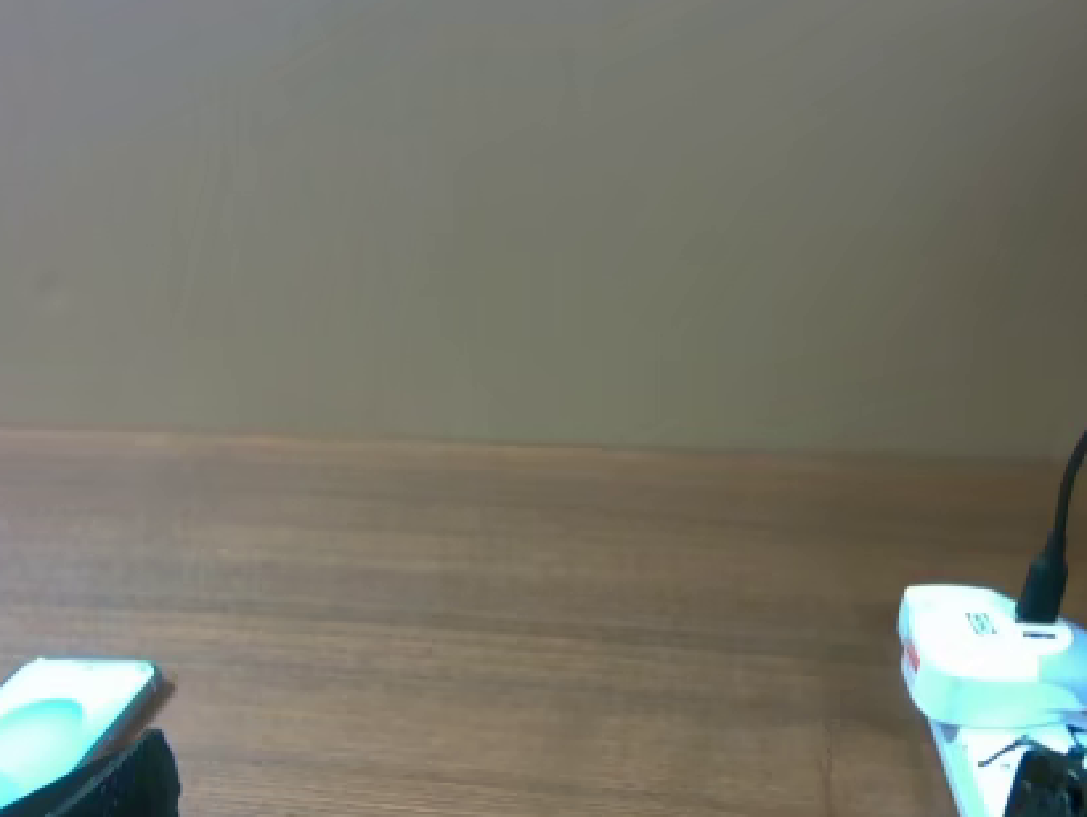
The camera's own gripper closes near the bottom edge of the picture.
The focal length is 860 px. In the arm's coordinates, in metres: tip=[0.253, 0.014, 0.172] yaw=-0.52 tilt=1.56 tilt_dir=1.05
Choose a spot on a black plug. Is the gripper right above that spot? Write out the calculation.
Black plug: at (1048, 582)
Going straight down, the gripper lands: below the image
Error right in the image ≈ 0.176 m
Error up in the image ≈ 0.212 m
Image right, in the arm's axes = (cos(yaw), sin(yaw)) = (cos(-0.52), sin(-0.52)) = (0.868, -0.497)
Image up, in the arm's axes = (-sin(yaw), cos(yaw)) = (0.497, 0.868)
Move = error right * image right + error up * image up = 0.176 * (0.868, -0.497) + 0.212 * (0.497, 0.868) = (0.258, 0.097) m
New position = tip + move = (0.253, 0.014) + (0.258, 0.097) = (0.511, 0.111) m
Length of the move = sqrt(0.258^2 + 0.097^2) = 0.276 m
Lined up (within 0.02 m)? 0.276 >= 0.02, so no
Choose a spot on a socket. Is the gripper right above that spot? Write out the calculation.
Socket: at (1000, 659)
Going straight down, the gripper lands: below the image
Error right in the image ≈ 0.154 m
Error up in the image ≈ 0.193 m
Image right, in the arm's axes = (cos(yaw), sin(yaw)) = (cos(-0.52), sin(-0.52)) = (0.868, -0.497)
Image up, in the arm's axes = (-sin(yaw), cos(yaw)) = (0.497, 0.868)
Move = error right * image right + error up * image up = 0.154 * (0.868, -0.497) + 0.193 * (0.497, 0.868) = (0.230, 0.091) m
New position = tip + move = (0.253, 0.014) + (0.230, 0.091) = (0.483, 0.105) m
Length of the move = sqrt(0.230^2 + 0.091^2) = 0.247 m
Lined up (within 0.02 m)? 0.247 >= 0.02, so no
